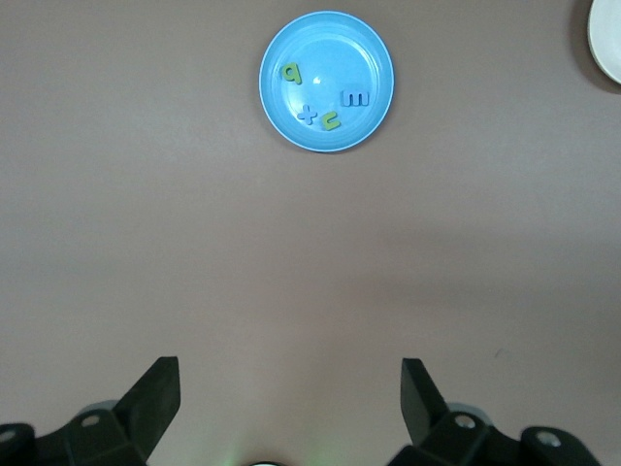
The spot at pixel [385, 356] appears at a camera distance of 25.6 inches.
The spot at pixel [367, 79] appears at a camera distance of 22.4 inches.
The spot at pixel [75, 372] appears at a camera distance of 26.5 inches.
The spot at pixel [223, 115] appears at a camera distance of 23.3 inches.
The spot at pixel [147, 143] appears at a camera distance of 23.7 inches.
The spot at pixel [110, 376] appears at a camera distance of 26.5 inches.
